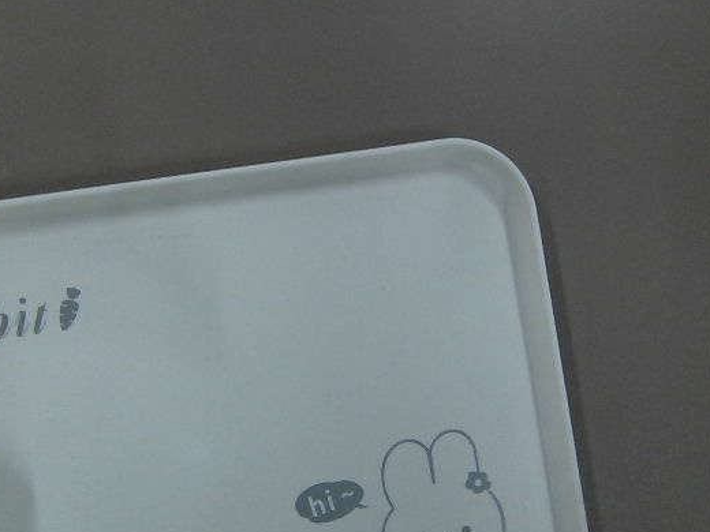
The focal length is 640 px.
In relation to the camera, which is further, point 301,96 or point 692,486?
point 692,486

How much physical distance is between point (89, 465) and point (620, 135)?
0.267m

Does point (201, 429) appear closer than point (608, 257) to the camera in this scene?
Yes

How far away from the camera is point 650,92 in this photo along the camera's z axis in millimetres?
291

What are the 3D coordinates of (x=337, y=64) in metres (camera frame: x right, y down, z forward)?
(-0.007, -0.086, 0.270)

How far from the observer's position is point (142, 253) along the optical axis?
0.841 feet

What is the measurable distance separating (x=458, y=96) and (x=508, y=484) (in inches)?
6.68

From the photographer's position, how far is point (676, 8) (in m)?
0.293

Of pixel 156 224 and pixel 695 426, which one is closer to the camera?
pixel 156 224

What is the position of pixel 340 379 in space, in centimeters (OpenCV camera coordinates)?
(-0.6, 4.8, 26.7)

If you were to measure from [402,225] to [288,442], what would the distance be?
0.102m

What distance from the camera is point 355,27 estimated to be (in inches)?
10.68

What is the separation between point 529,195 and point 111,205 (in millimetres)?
172

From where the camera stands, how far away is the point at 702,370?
0.963 feet

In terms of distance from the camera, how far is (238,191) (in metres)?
0.261

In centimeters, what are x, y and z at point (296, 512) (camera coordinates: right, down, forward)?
(-2.4, 10.2, 26.4)

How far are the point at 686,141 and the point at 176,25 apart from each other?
23.2 centimetres

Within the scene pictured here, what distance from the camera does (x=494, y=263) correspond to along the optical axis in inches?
10.95

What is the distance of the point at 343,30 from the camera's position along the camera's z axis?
0.888ft

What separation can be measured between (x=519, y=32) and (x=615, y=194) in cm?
8.4

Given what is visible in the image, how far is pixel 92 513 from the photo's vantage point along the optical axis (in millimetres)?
252
